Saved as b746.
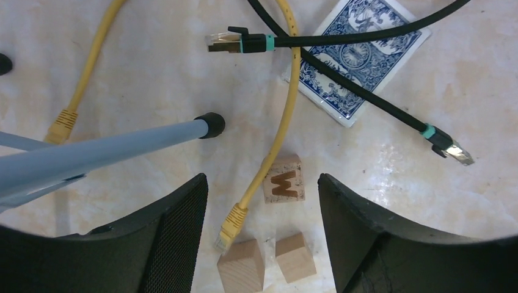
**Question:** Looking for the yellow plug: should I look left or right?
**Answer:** left

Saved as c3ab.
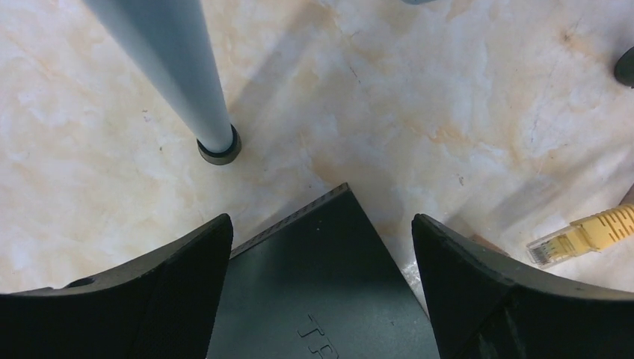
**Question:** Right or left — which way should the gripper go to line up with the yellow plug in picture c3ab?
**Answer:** right

